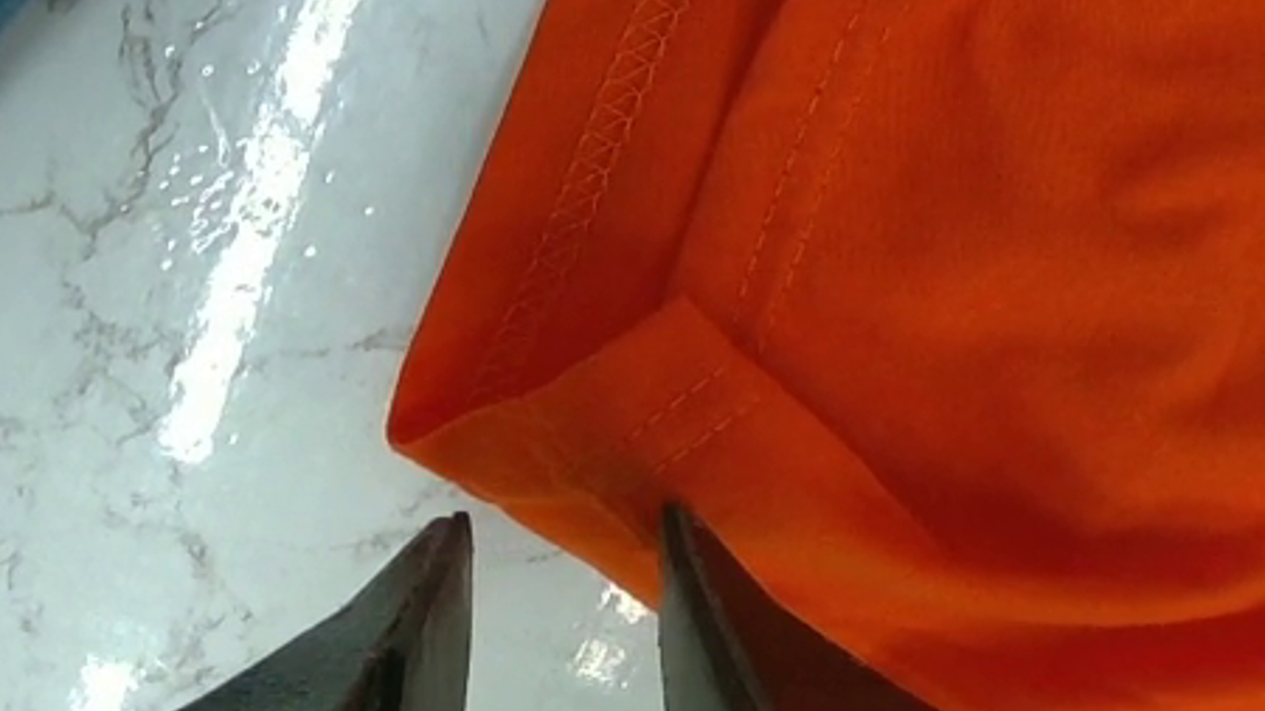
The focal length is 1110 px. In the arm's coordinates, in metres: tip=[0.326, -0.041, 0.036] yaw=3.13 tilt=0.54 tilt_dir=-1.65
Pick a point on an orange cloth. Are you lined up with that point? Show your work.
Orange cloth: pixel (965, 209)
Where the gripper would land: (558, 520)
Error right in the picture ≈ 0.059 m
Error up in the picture ≈ 0.041 m
Picture right, in the arm's axes = (cos(yaw), sin(yaw)) = (cos(3.13), sin(3.13)) = (-1.000, 0.012)
Picture up, in the arm's axes = (-sin(yaw), cos(yaw)) = (-0.012, -1.000)
Move = error right × picture right + error up × picture up = 0.059 × (-1.000, 0.012) + 0.041 × (-0.012, -1.000) = (-0.059, -0.040) m
New position = tip + move = (0.326, -0.041) + (-0.059, -0.040) = (0.267, -0.081) m
Length of the move = √((-0.059)² + (-0.040)²) = 0.071 m
Lined up (within 0.02 m)? 0.071 ≥ 0.02, so no
